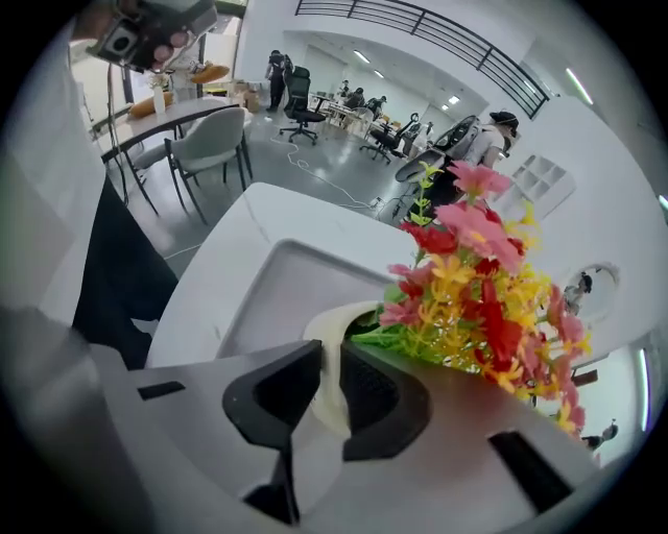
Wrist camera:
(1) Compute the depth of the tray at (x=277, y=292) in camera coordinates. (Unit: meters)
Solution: approx. 0.211 m
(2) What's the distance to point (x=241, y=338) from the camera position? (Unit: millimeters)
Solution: approx. 167 mm
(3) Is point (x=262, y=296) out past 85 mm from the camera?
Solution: yes
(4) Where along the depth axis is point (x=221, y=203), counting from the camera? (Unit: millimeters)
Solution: approx. 1143 mm
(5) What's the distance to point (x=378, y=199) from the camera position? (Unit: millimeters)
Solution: approx. 1902 mm
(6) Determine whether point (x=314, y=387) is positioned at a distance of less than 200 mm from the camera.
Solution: yes
